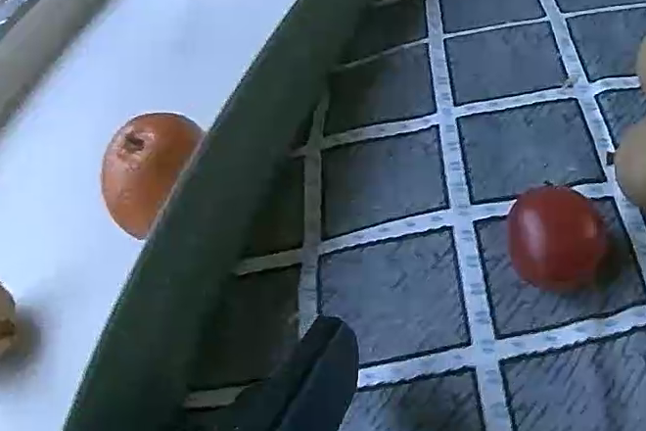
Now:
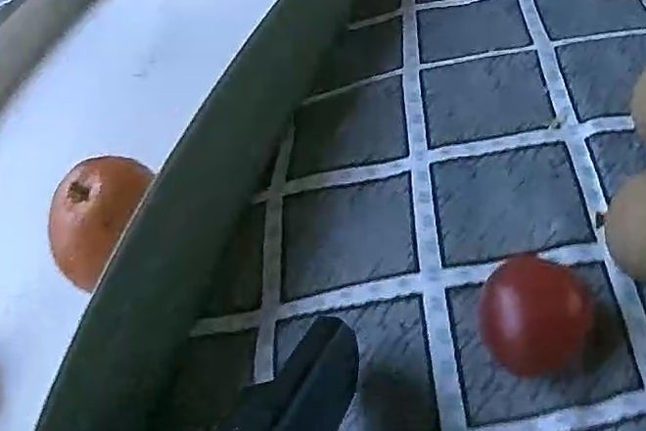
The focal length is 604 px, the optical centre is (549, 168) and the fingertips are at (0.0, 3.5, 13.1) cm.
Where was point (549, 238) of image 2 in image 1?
[565, 178]
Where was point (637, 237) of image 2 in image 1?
[642, 177]
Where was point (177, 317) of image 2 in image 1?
[222, 261]
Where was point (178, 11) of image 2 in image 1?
out of view
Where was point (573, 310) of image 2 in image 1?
[589, 234]
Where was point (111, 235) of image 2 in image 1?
[164, 182]
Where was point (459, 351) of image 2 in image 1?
[487, 273]
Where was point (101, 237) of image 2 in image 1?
[154, 185]
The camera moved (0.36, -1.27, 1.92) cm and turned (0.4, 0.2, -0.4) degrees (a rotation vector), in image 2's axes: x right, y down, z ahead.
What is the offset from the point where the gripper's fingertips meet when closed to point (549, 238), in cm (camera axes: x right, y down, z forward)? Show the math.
In image 1: (565, 178)
Lens distortion: small
Corrected for the turn = (565, 178) rotated by (-0.4, -0.2, 0.4) degrees = (563, 182)
Parallax in y = 182 − 238 = -56 px
Pixels from centre = 182 − 168 = 14 px
Depth = (focal length × move down − pixels from centre × move ahead) ÷ parallax = (604 × (-1.27) − 14 × 1.92) ÷ (-56) = (-767.08 − 26.88) ÷ (-56) = -793.96 ÷ (-56) = 14.2 cm
Right of the camera = (x − centre x) × depth ÷ focal length = (549 − 549) × 14.2 ÷ 604 = 0.0 cm
Down from the camera = (y − centre y) × depth ÷ focal length = (238 − 168) × 14.2 ÷ 604 = 1.6 cm
Offset = (right, down, depth) − fingertips = (0.0, 1.6, 14.2) − (0.0, 3.5, 13.1) = (0.0, -1.9, 1.1) cm
Would the fingertips close on that exact spot? no
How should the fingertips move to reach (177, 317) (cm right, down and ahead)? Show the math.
In image 1: (222, 261)
Lens distortion: too large to triangulate
Depth by eye ≈ 12.3 cm
Right of the camera ≈ -9.0 cm
Down from the camera ≈ 3.6 cm
Offset = (right, down, depth) − fingertips = (-9.0, 3.6, 12.3) − (0.0, 3.5, 13.1) = (-9.0, 0.1, -0.8) cm
Would the fingertips close on that exact spot? no
